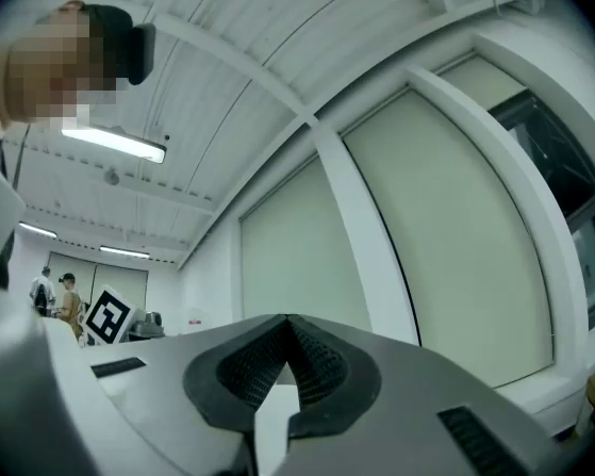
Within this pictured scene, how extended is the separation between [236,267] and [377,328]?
5.858ft

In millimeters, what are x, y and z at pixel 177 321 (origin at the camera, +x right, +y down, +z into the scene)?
(-3371, 2377, 3593)

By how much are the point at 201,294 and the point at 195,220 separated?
1402 mm

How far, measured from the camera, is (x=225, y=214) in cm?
248.7

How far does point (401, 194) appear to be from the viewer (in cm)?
95.8

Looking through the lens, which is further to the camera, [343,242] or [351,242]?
[343,242]

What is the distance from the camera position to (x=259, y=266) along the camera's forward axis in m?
1.825

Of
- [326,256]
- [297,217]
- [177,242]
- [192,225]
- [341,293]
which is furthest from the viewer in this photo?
[177,242]

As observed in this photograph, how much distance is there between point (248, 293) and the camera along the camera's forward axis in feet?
6.102

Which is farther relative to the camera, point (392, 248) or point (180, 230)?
point (180, 230)

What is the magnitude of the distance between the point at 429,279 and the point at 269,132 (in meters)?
1.895

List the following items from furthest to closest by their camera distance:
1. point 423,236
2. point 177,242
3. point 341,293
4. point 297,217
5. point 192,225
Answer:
point 177,242, point 192,225, point 297,217, point 341,293, point 423,236

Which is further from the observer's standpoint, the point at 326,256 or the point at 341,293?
the point at 326,256

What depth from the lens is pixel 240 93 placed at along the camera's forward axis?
111.2cm

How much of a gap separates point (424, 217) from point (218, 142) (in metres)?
1.995

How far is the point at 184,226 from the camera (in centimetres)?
282.3

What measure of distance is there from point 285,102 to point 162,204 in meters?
2.446

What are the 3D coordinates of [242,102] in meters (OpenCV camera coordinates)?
(-0.503, -1.277, 1.203)

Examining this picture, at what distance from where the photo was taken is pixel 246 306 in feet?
6.055

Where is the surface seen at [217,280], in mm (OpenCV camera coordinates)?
(-1174, 634, 2184)

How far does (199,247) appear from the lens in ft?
10.756

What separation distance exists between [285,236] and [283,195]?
50.6 centimetres

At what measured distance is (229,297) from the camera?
185.1 cm
